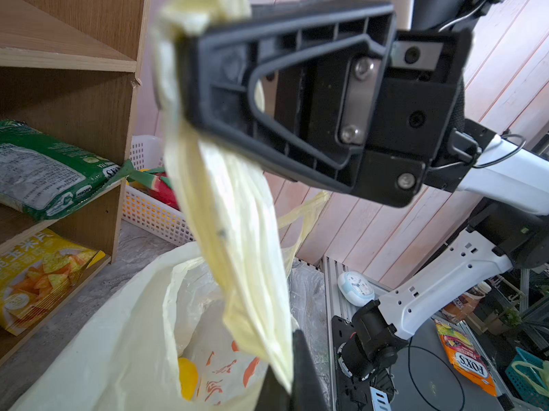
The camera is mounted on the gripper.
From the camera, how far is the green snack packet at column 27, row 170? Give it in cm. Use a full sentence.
Along the camera's viewing axis, the green snack packet at column 27, row 170 is 24.4 centimetres out.
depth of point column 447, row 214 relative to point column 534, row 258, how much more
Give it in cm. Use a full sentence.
The additional distance from the camera to point column 447, row 214, beyond point column 534, row 258, is 35.2 centimetres.
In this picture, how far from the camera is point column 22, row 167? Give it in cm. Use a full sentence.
The distance between the lens and point column 22, row 167 is 24.4 centimetres.
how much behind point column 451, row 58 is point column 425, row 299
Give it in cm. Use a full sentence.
From the viewpoint, point column 425, row 299 is farther than point column 451, row 58 by approximately 25.8 centimetres.
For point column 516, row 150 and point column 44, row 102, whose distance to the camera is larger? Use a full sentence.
Between point column 516, row 150 and point column 44, row 102, the object deeper in the scene is point column 44, row 102.
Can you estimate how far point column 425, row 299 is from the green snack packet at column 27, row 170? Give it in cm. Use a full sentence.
In the real scene, the green snack packet at column 27, row 170 and point column 425, row 299 are separated by 52.5 centimetres, point to point.
